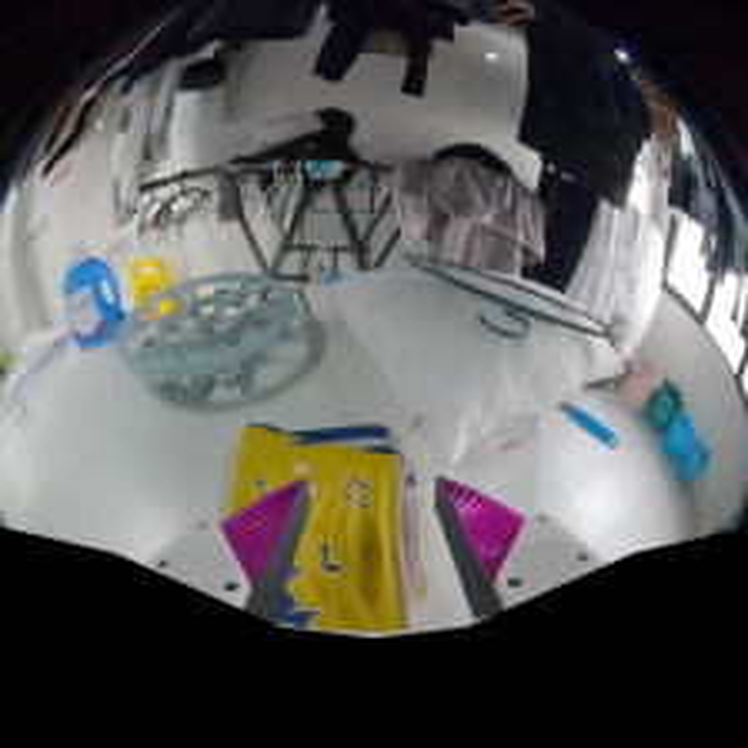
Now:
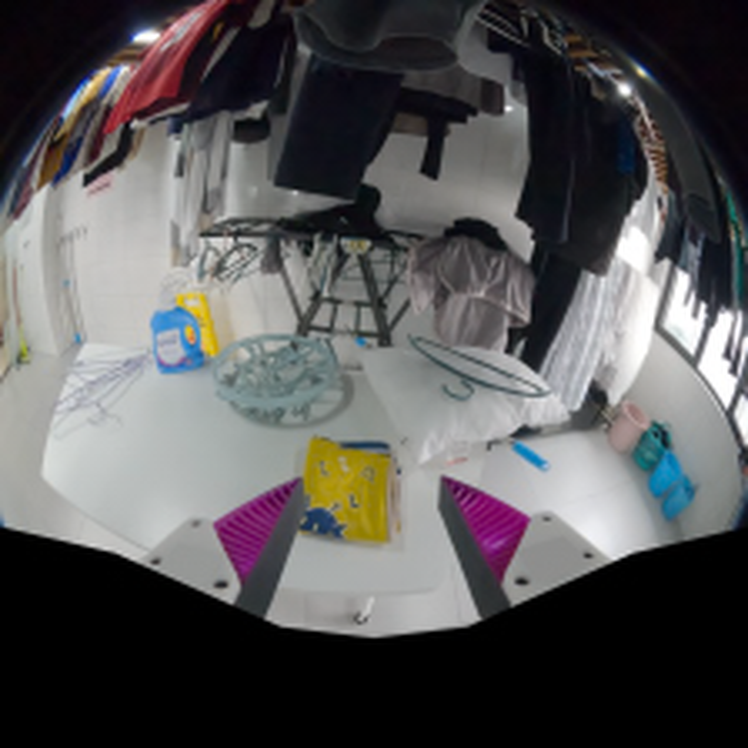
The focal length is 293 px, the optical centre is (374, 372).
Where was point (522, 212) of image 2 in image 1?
[524, 136]
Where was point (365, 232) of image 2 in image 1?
[336, 155]
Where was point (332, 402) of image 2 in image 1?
[290, 361]
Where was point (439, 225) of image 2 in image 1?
[425, 157]
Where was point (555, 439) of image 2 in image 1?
hidden
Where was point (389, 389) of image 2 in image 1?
[381, 328]
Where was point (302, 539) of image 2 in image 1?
hidden
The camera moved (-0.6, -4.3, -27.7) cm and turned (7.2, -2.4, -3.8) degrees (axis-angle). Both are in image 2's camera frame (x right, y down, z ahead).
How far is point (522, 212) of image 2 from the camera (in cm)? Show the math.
Same point in image 1: (524, 136)
Lens distortion: too large to triangulate
Depth by eye ≈ 106.4 cm
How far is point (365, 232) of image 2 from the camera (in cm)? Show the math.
Same point in image 1: (336, 155)
Lens distortion: too large to triangulate
Depth by eye ≈ 120.1 cm
